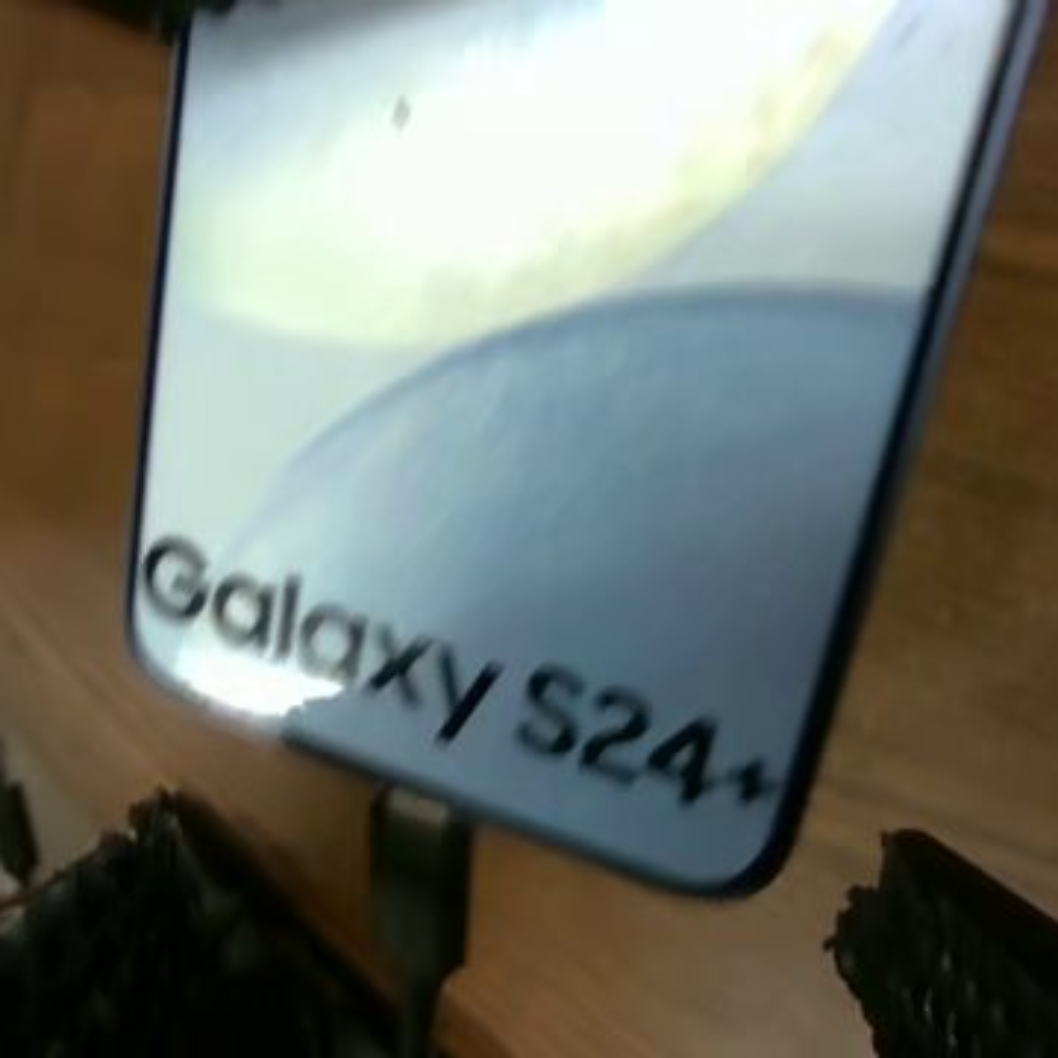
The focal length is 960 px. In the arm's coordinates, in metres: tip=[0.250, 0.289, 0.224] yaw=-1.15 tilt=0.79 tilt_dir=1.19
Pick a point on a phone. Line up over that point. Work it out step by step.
Phone: at (568, 230)
Going straight down, the gripper lands at: (1000, 715)
Error right in the image ~ 0.012 m, ignoring height (the point only appears left of the landing spot because of the viewpoint)
Error up in the image ~ 0.059 m
Image right, in the arm's axes = (cos(yaw), sin(yaw)) = (cos(-1.15), sin(-1.15)) = (0.408, -0.913)
Image up, in the arm's axes = (-sin(yaw), cos(yaw)) = (0.913, 0.408)
Move = error right * image right + error up * image up = 0.012 * (0.408, -0.913) + 0.059 * (0.913, 0.408) = (0.059, 0.013) m
Goal = tip + move = (0.250, 0.289) + (0.059, 0.013) = (0.309, 0.302) m
Distance to move = sqrt(0.059**2 + 0.013**2) = 0.060 m
Lined up to begin with (within 0.02 m)? 0.060 >= 0.02, so no
